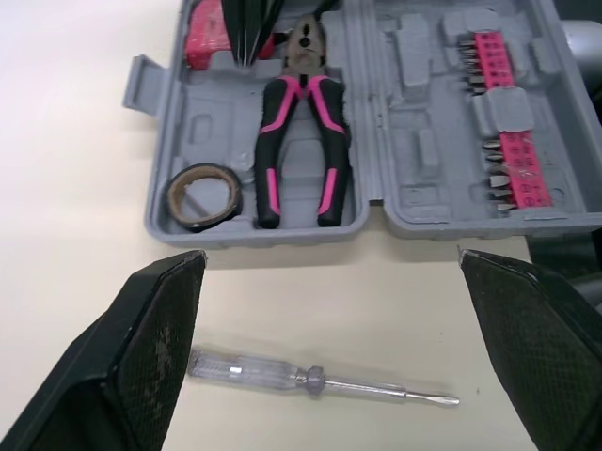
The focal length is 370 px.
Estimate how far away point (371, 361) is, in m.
0.183
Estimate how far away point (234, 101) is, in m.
0.243
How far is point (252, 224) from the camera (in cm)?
19.9
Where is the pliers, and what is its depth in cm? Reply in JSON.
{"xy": [304, 79], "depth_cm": 23.3}
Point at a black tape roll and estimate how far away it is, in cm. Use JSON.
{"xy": [201, 171], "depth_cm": 21.6}
